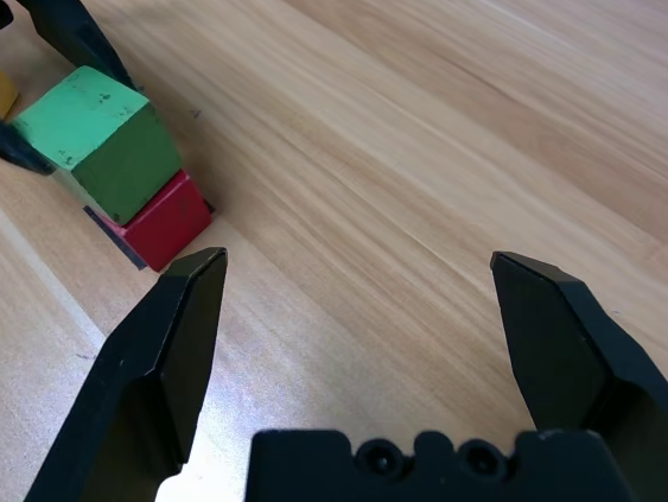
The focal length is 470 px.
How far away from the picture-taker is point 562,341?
0.309ft

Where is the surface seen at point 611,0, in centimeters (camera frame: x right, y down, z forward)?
(17.6, -15.8, 29.6)

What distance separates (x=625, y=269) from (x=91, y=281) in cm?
25.3

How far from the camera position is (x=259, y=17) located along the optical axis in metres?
0.301

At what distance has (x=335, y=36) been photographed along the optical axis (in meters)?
0.291

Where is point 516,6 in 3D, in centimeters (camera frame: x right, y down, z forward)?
(11.7, -15.6, 29.7)

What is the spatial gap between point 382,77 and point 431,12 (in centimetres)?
6.5

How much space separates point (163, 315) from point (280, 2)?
0.918ft

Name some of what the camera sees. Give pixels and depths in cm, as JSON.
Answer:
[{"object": "red block", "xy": [166, 221], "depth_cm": 20.8}]

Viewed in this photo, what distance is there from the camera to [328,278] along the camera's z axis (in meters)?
0.221

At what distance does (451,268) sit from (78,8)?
19.3cm

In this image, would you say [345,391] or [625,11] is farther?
[625,11]

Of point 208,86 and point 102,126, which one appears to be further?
point 208,86

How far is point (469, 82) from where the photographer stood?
0.271 metres

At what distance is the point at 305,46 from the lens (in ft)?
0.946

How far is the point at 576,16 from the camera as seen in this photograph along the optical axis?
0.291 metres

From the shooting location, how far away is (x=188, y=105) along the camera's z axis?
271 millimetres
